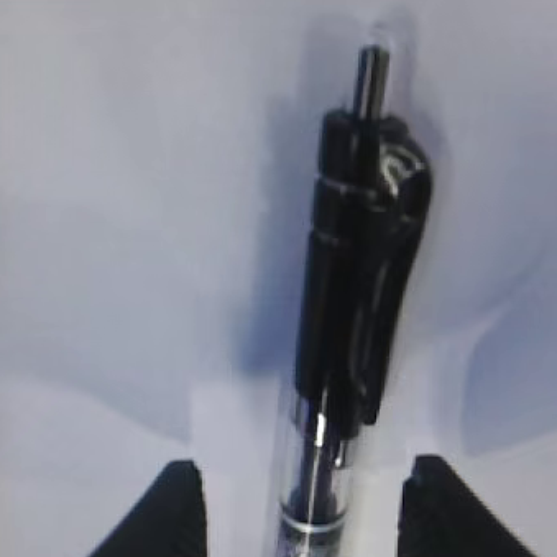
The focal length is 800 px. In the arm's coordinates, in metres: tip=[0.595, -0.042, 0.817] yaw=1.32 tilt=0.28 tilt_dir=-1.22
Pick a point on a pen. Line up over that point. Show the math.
Pen: at (375, 174)
Going straight down, the gripper lands at: (306, 447)
Offset right in the image ≈ 0.008 m
Offset up in the image ≈ 0.044 m
Image right, in the arm's axes = (cos(yaw), sin(yaw)) = (cos(1.32), sin(1.32)) = (0.248, 0.969)
Image up, in the arm's axes = (-sin(yaw), cos(yaw)) = (-0.969, 0.248)
Move = offset right × image right + offset up × image up = 0.008 × (0.248, 0.969) + 0.044 × (-0.969, 0.248) = (-0.041, 0.019) m
Goal = tip + move = (0.595, -0.042) + (-0.041, 0.019) = (0.554, -0.023) m
Length of the move = √((-0.041)² + 0.019²) = 0.045 m
Lined up already (within 0.02 m)? 0.045 ≥ 0.02, so no
